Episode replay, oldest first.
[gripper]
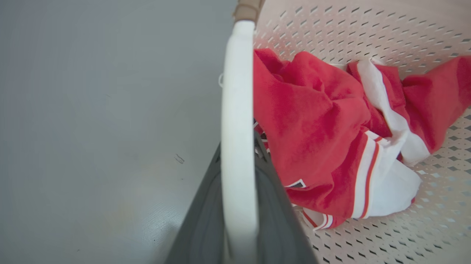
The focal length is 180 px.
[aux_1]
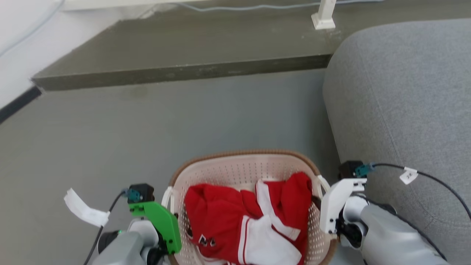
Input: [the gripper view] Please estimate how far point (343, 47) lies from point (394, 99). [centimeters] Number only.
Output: 7.3
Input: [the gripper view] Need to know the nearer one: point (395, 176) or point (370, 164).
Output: point (370, 164)
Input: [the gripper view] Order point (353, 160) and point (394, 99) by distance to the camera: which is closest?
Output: point (353, 160)
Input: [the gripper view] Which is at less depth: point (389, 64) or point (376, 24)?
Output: point (376, 24)
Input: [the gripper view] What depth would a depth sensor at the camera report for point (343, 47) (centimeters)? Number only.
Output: 16.7
